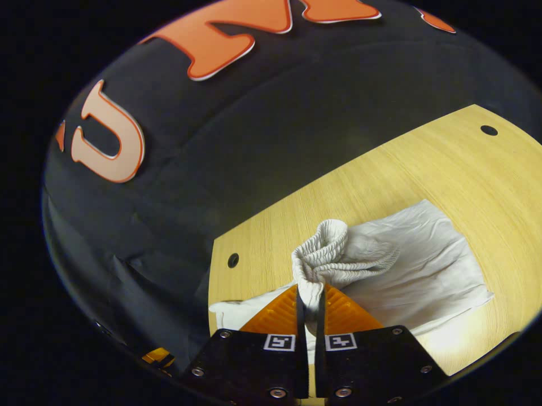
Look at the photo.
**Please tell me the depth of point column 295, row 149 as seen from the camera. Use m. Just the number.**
0.385

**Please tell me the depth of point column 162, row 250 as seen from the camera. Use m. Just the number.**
0.625

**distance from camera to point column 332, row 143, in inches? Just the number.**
14.8

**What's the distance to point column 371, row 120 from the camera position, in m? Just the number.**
0.320

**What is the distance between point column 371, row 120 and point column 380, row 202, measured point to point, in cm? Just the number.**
21.4

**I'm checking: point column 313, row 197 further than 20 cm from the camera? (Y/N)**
Y

